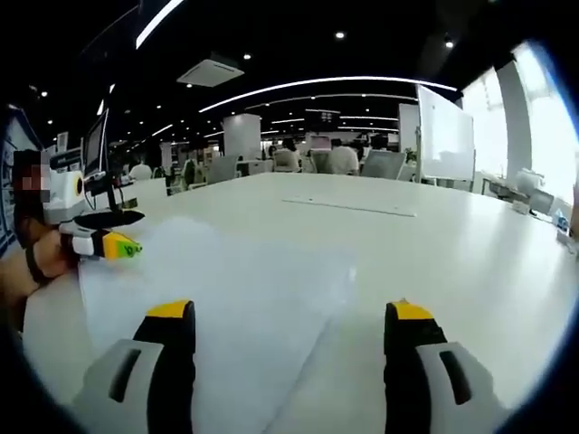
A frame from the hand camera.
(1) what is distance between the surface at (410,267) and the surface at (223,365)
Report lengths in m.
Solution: 0.195
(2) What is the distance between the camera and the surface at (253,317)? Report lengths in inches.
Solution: 4.9
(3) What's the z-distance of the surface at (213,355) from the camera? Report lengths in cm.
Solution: 8.8
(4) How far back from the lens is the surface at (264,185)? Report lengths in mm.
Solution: 683
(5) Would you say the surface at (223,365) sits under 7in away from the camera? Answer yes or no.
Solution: Yes.
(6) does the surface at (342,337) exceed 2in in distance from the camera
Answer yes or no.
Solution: Yes.
